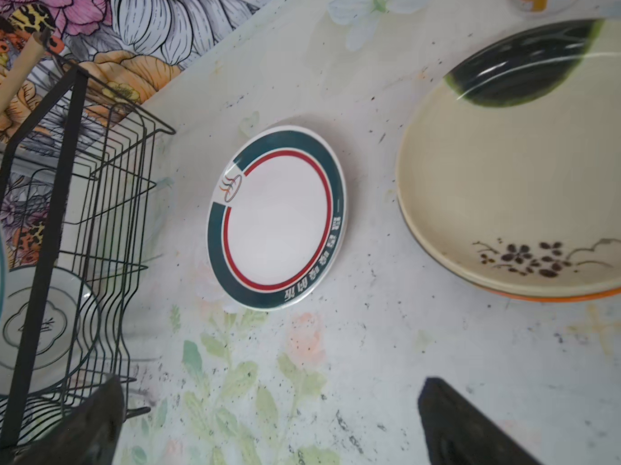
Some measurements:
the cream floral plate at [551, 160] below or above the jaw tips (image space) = above
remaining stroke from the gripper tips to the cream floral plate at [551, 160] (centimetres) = 11.7
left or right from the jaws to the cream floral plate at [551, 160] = right
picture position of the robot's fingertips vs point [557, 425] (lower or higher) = higher
